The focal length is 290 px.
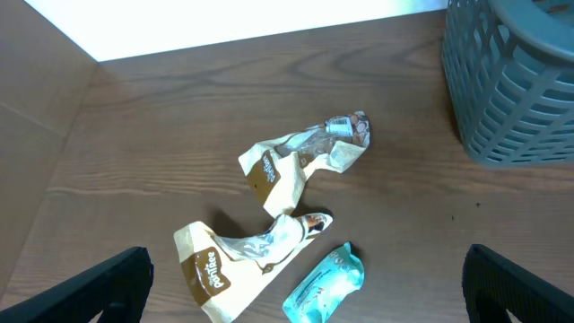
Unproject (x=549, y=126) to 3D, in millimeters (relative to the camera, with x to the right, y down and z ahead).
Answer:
(234, -31, 259)

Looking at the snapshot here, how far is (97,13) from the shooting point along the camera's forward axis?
1.990 feet

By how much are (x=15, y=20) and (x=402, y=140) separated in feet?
2.52

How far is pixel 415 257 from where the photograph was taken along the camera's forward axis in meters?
0.39

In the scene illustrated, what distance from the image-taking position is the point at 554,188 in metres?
0.38

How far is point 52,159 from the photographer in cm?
62.4

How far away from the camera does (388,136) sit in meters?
0.46

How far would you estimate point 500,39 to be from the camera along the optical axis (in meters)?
0.23

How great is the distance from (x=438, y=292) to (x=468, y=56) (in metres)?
0.29

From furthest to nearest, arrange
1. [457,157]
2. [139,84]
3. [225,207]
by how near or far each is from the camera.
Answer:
[139,84], [225,207], [457,157]

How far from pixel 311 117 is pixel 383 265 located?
26.3cm

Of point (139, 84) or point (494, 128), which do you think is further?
point (139, 84)

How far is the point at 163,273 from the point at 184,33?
491 millimetres

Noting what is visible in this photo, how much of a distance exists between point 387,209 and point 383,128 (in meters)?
0.13

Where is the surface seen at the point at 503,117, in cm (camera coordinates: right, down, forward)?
(20.9, -4.3, 28.1)

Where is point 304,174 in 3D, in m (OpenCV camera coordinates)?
(0.024, 0.020, 0.455)

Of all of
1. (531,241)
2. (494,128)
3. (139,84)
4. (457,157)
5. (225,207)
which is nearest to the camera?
(494,128)

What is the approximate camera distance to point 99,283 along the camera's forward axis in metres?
0.07

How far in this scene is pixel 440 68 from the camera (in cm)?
48.6

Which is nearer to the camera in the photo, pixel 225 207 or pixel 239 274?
pixel 239 274

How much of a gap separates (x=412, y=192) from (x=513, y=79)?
0.717 feet

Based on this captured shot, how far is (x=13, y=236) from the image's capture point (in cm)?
55.2

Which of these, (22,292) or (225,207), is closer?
(225,207)
